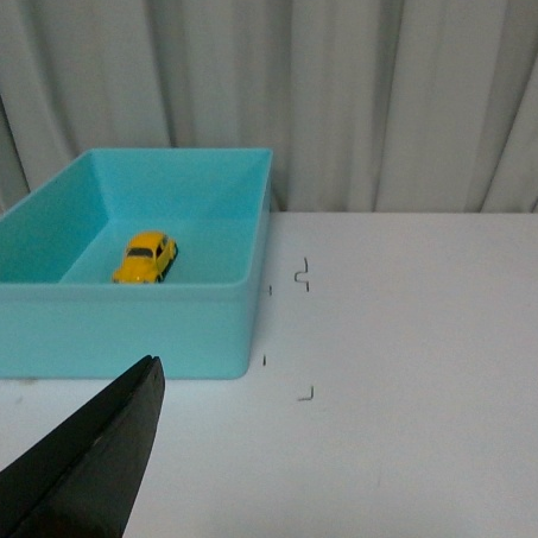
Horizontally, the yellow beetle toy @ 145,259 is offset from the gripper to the left.
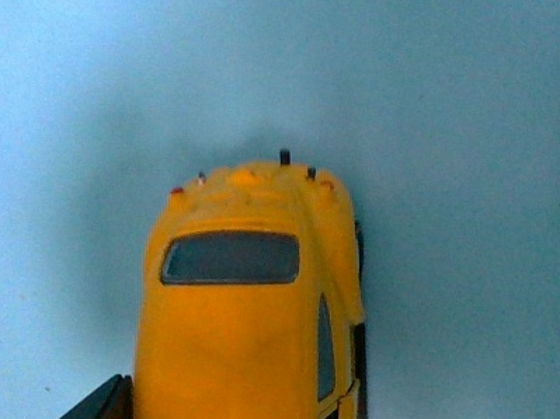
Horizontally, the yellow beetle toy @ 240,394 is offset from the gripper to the left.
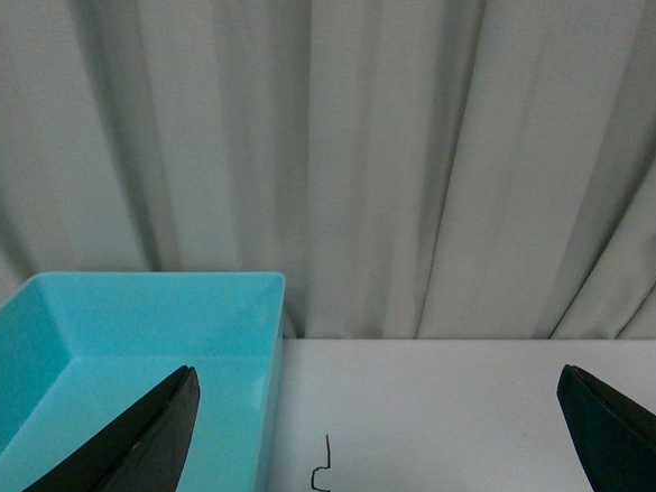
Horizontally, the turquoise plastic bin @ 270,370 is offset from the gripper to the left.
